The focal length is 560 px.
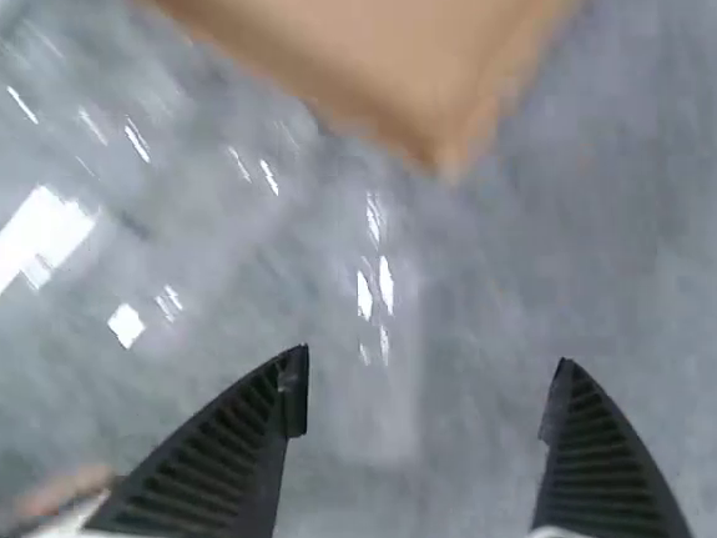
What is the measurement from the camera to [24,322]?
25.0 centimetres

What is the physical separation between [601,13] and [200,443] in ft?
0.81

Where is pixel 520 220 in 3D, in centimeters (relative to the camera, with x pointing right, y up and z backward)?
(7.4, 2.2, -25.5)

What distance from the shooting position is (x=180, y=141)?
9.51 inches

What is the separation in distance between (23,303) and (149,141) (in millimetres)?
90

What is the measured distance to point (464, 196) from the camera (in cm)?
25.3

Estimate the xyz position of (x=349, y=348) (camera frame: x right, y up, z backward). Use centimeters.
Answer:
(-0.4, -3.7, -26.1)

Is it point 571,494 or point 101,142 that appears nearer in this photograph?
point 571,494

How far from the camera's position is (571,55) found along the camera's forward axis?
0.816ft

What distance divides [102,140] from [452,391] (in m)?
0.19

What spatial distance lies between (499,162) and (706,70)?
0.337 ft

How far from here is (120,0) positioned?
0.23 meters

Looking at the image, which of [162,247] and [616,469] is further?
[162,247]

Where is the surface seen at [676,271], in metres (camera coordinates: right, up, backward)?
(0.150, -0.001, -0.263)

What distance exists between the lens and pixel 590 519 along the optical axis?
0.267 feet

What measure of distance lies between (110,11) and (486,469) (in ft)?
0.87

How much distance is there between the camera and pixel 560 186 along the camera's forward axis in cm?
25.3

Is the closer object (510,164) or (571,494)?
(571,494)

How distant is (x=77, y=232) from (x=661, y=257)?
262mm

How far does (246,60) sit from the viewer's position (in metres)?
0.24

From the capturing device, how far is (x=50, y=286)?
0.25m
